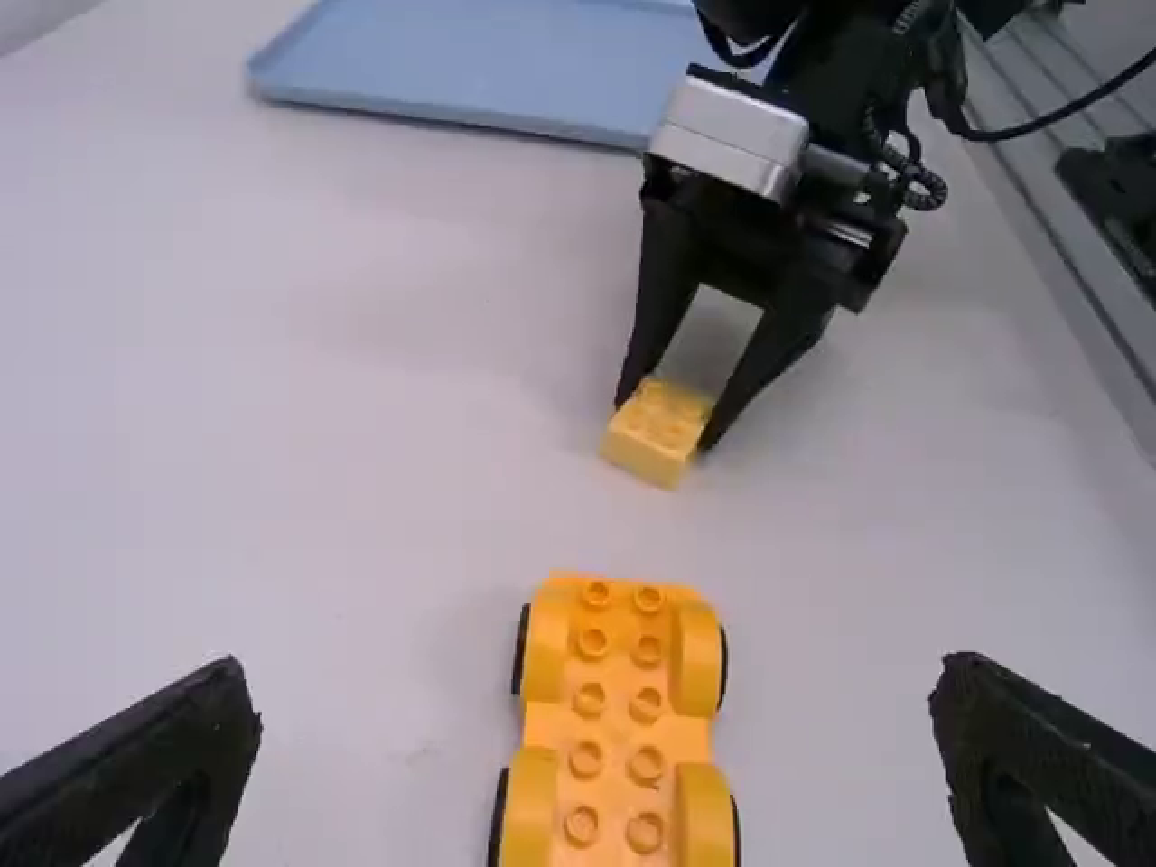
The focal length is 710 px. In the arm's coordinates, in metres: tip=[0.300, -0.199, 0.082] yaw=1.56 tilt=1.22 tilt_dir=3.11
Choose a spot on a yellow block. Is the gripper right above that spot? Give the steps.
Yellow block: pixel (656, 428)
Where the gripper would land: below the image
Gap right in the image ≈ 0.027 m
Gap up in the image ≈ 0.148 m
Image right, in the arm's axes = (cos(yaw), sin(yaw)) = (cos(1.56), sin(1.56)) = (0.011, 1.000)
Image up, in the arm's axes = (-sin(yaw), cos(yaw)) = (-1.000, 0.011)
Move = gap right × image right + gap up × image up = 0.027 × (0.011, 1.000) + 0.148 × (-1.000, 0.011) = (-0.148, 0.029) m
Goal = tip + move = (0.300, -0.199) + (-0.148, 0.029) = (0.152, -0.170) m
Distance to move = √((-0.148)² + 0.029²) = 0.151 m
Lined up (within 0.02 m)? 0.151 ≥ 0.02, so no
